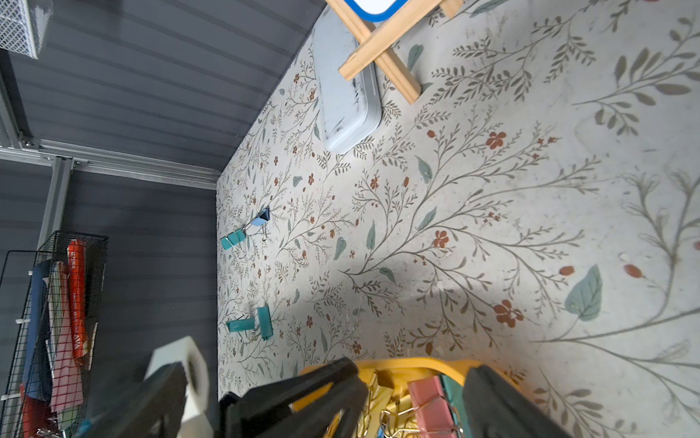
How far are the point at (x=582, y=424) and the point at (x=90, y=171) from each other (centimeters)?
Estimated: 100.2 cm.
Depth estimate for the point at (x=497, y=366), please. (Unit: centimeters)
The camera is 23.9 cm from the point at (x=497, y=366).
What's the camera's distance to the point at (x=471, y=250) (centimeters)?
Roughly 26.1 cm.
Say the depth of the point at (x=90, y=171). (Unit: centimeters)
The depth is 72.0 cm.
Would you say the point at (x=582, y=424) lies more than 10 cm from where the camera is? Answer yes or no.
yes
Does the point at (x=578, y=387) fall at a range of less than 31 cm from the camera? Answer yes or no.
yes
